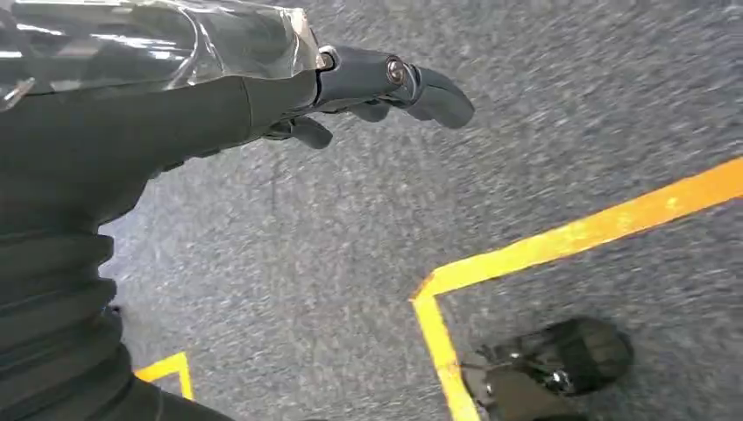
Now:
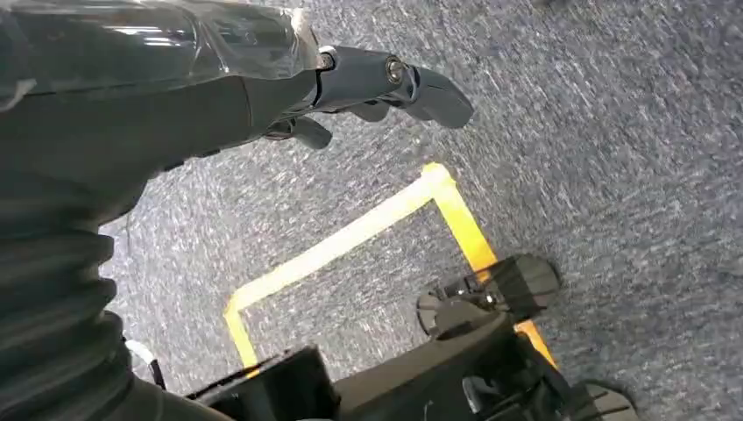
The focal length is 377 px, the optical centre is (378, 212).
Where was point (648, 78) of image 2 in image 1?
out of view
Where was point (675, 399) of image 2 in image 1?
out of view
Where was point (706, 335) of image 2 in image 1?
out of view
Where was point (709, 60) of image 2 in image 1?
out of view
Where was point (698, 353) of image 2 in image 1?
out of view
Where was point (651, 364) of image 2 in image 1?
out of view
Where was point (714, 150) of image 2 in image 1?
out of view
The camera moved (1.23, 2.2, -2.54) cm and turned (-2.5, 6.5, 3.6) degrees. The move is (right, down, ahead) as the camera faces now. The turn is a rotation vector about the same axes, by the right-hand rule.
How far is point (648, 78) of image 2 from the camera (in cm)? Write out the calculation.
Match in image 1: out of view, so can't triangulate
Depth ≈ 34.2 cm
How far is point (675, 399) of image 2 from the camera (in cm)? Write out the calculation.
Match in image 1: out of view, so can't triangulate
Depth ≈ 33.0 cm
